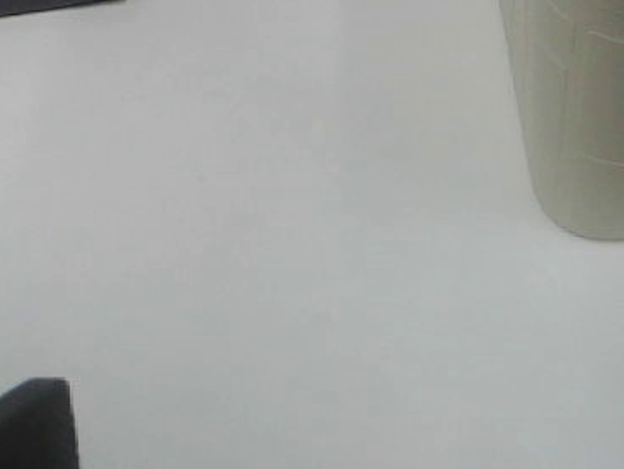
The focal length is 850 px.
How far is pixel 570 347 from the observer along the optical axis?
0.353 meters

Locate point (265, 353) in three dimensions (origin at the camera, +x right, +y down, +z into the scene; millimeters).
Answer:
(-20, 51, 371)

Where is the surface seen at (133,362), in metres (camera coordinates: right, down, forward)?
(-0.076, 0.055, 0.377)

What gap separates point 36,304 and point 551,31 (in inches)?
10.02

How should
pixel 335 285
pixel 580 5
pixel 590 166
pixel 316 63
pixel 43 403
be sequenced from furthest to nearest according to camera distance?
1. pixel 316 63
2. pixel 335 285
3. pixel 590 166
4. pixel 580 5
5. pixel 43 403

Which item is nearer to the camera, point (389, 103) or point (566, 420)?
point (566, 420)

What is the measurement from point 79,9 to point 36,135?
0.091 meters

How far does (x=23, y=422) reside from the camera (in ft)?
0.354

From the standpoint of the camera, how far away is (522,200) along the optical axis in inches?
15.53

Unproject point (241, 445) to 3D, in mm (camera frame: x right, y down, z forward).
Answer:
(-28, 85, 351)

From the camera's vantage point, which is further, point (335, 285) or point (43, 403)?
point (335, 285)

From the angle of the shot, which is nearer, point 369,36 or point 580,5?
point 580,5

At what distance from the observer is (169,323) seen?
38.5cm

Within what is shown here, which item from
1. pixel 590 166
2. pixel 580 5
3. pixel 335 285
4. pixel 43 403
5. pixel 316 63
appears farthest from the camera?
pixel 316 63

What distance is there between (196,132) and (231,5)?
0.301ft

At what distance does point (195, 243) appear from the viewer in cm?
40.6

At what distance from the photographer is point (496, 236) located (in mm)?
386

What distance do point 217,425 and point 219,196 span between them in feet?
0.375

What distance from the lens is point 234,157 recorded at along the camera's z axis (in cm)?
43.0

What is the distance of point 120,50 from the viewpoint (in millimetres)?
481

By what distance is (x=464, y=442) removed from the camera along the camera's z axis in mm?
338

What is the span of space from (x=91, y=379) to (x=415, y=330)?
0.139m

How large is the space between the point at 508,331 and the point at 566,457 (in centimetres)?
5.7
